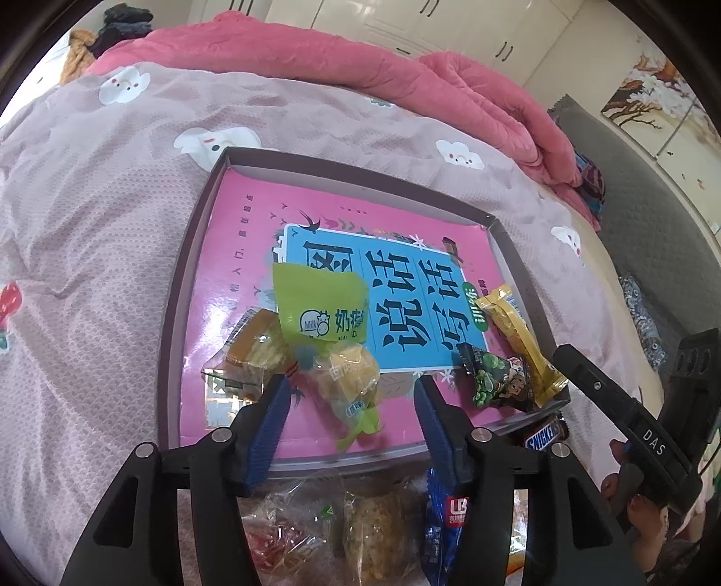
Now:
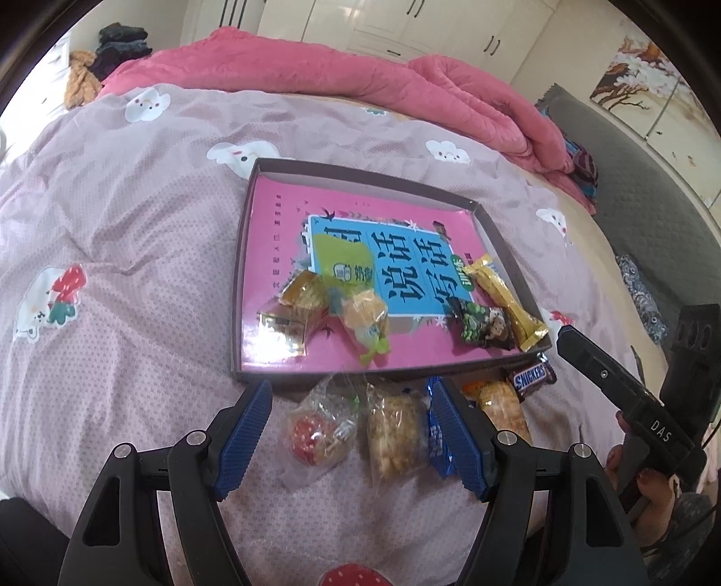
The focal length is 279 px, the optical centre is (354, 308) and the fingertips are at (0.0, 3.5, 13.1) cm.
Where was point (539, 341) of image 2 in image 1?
[557, 394]
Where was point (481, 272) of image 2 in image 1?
[498, 307]
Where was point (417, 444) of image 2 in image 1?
[406, 554]
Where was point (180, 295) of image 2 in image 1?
[108, 337]
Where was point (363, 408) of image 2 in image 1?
[339, 520]
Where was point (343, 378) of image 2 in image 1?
[311, 489]
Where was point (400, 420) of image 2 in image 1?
[387, 533]
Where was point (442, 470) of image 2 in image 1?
[434, 579]
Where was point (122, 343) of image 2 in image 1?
[46, 396]
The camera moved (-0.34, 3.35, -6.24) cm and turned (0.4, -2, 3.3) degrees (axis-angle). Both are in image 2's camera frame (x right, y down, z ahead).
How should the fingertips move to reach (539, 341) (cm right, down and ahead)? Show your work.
In image 1: (557, 394)
Lens distortion: too large to triangulate
Depth by eye ≈ 25.5 cm
Right of the camera ≈ 20.2 cm
Down from the camera ≈ 3.6 cm
From the fingertips = (right, down, depth) − fingertips = (20.2, 3.6, 25.5) − (0.0, 3.5, 13.1) = (20.2, 0.1, 12.4) cm
Between the fingers? no
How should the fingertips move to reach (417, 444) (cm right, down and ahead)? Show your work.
In image 1: (406, 554)
Lens distortion: too large to triangulate
Depth by eye ≈ 15.5 cm
Right of the camera ≈ 3.9 cm
Down from the camera ≈ 8.4 cm
From the fingertips = (right, down, depth) − fingertips = (3.9, 8.4, 15.5) − (0.0, 3.5, 13.1) = (3.9, 4.9, 2.4) cm
Between the fingers? no
